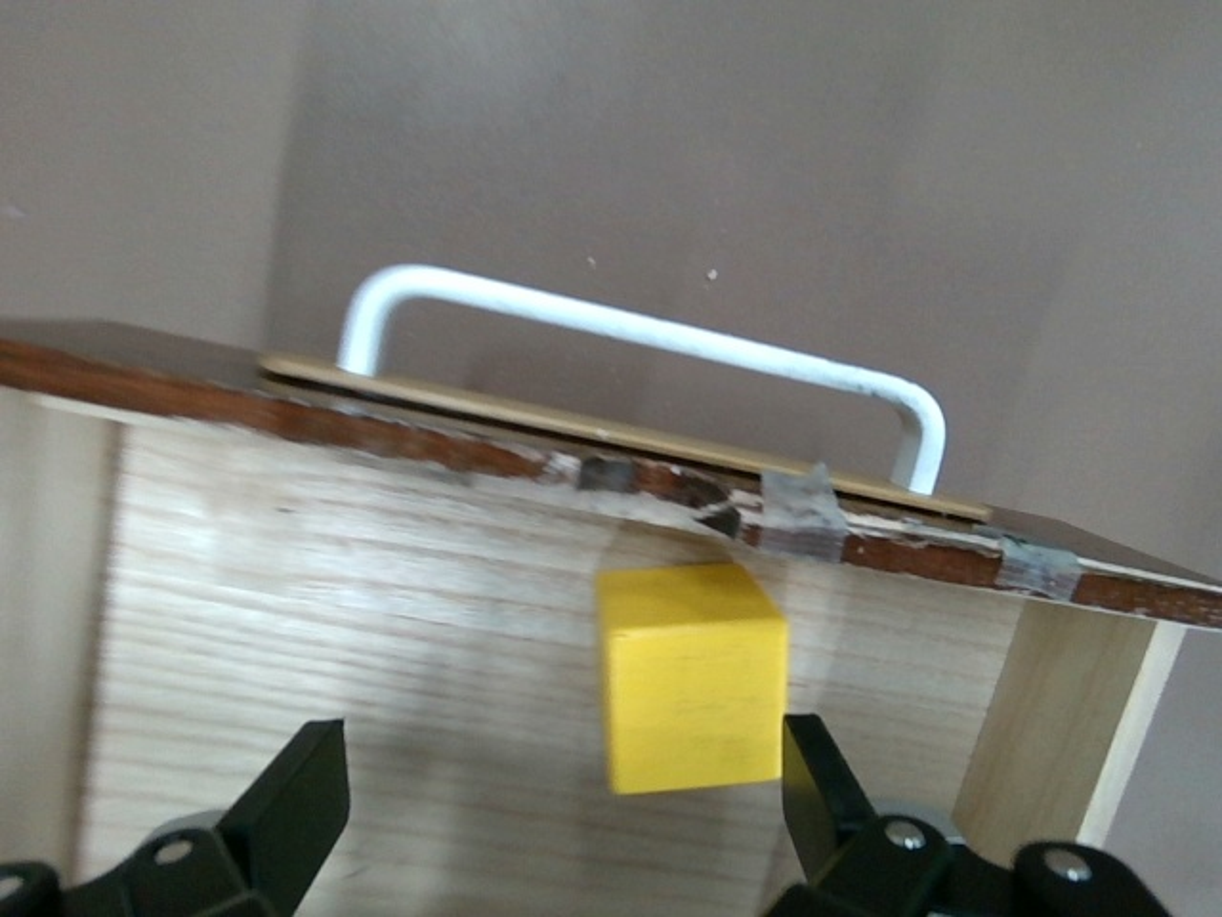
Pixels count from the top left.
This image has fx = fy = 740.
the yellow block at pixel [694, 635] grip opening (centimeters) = 4.6
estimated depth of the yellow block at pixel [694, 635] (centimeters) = 18.3
